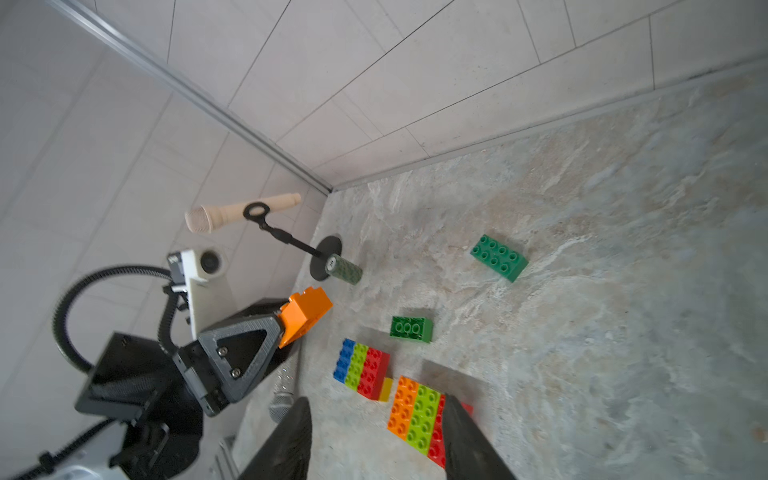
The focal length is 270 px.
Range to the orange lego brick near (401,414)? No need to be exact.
0.34 metres

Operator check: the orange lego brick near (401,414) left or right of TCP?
Right

